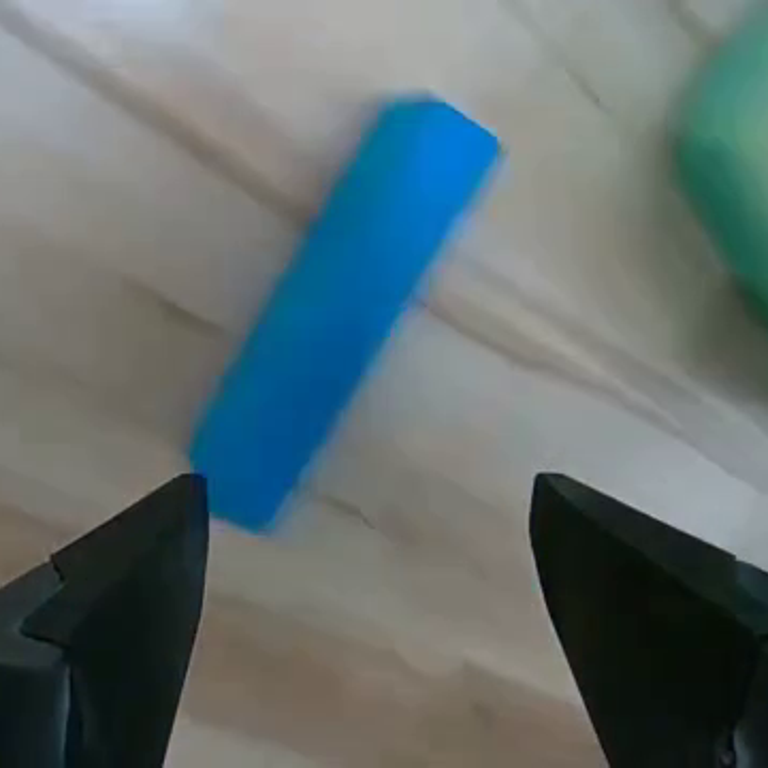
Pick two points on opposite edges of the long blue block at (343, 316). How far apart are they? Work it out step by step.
Real size ≈ 2.3 cm
Edge pixels: (281, 278), (383, 341)
Size in pixels = √((383 - 281)² + (341 - 278)²) = 120 px
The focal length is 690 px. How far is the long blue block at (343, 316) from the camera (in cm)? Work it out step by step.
Distance from the camera = focal length × real size / size in pixels = 690 × 2.3 / 120 = 13.2 cm
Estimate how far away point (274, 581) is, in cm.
15.7
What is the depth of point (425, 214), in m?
0.12
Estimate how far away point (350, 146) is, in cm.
12.6
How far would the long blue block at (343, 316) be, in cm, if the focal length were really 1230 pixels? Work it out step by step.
Distance from the camera = focal length × real size / size in pixels = 1230 × 2.3 / 120 = 23.6 cm
